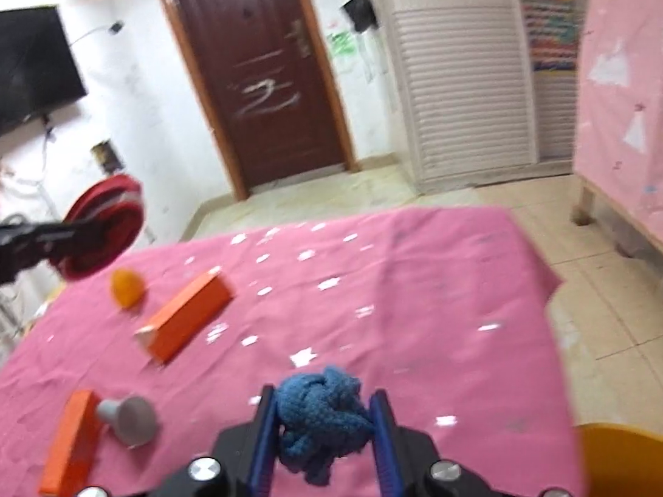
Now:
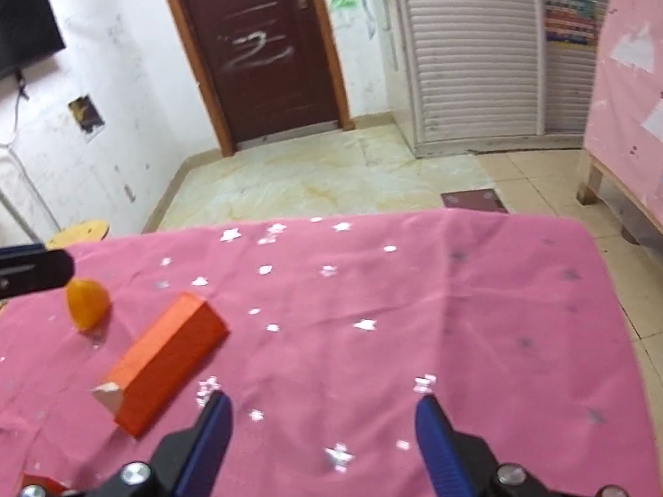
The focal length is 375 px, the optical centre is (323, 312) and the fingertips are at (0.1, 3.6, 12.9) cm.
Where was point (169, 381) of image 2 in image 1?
[191, 326]
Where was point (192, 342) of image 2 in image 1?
[208, 301]
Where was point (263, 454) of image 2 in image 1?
[253, 360]
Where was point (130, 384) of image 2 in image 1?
[163, 324]
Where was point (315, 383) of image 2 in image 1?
[291, 318]
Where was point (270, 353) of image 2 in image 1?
[262, 305]
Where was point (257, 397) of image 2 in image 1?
[251, 329]
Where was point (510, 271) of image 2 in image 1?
[438, 242]
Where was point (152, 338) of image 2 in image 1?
[180, 297]
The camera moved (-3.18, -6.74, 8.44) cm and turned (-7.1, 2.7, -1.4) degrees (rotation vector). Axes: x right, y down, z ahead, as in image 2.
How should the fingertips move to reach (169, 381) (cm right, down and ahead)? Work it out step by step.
Match in image 1: (191, 326)
Lens distortion: small
With the camera's turn undone = (191, 326) rotated by (7.1, -2.7, 1.4) degrees = (171, 276)
Disparity in y = 276 − 381 = -105 px
Pixels from centre = 276 − 312 = -36 px
Depth = (focal length × move down − pixels from centre × move ahead) ÷ disparity = (375 × (-6.74) − (-36) × 8.44) ÷ (-105) = (-2527.5 − (-303.84)) ÷ (-105) = -2223.66 ÷ (-105) = 21.2 cm
Right of the camera ≈ -9.4 cm
Down from the camera ≈ 4.2 cm
Offset = (right, down, depth) − fingertips = (-9.4, 4.2, 21.2) − (0.1, 3.6, 12.9) = (-9.5, 0.6, 8.3) cm
Would closing now pinch that exact spot? no
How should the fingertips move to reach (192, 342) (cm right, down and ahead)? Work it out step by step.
Match in image 1: (208, 301)
Lens distortion: small
With the camera's turn undone = (208, 301) rotated by (7.1, -2.7, 1.4) degrees = (188, 250)
Disparity in y = 250 − 342 = -92 px
Pixels from centre = 250 − 312 = -62 px
Depth = (focal length × move down − pixels from centre × move ahead) ÷ disparity = (375 × (-6.74) − (-62) × 8.44) ÷ (-92) = (-2527.5 − (-523.28)) ÷ (-92) = -2004.22 ÷ (-92) = 21.8 cm
Right of the camera ≈ -8.0 cm
Down from the camera ≈ 1.8 cm
Offset = (right, down, depth) − fingertips = (-8.0, 1.8, 21.8) − (0.1, 3.6, 12.9) = (-8.1, -1.8, 8.9) cm
Would closing now pinch that exact spot? no
